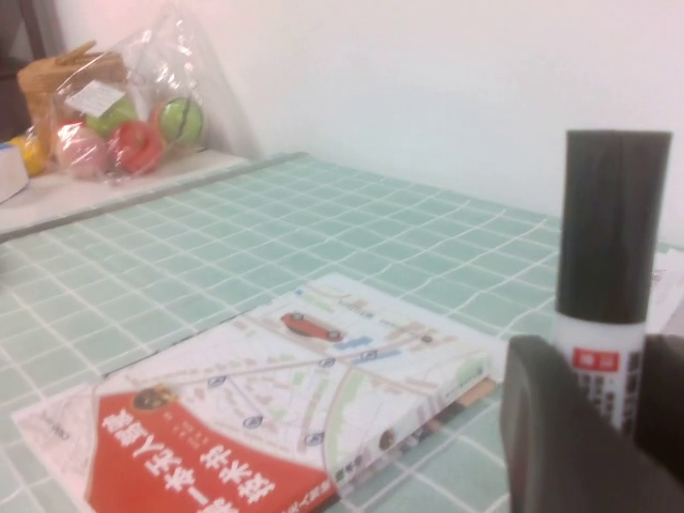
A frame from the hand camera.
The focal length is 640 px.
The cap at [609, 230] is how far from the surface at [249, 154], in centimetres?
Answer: 98.3
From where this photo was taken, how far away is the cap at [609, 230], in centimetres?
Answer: 10.2
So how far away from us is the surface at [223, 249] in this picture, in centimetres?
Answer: 66.1
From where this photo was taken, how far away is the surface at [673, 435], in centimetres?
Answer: 9.8
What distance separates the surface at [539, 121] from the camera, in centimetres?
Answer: 67.3
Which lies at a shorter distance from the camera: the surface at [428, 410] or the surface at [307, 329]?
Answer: surface at [428, 410]
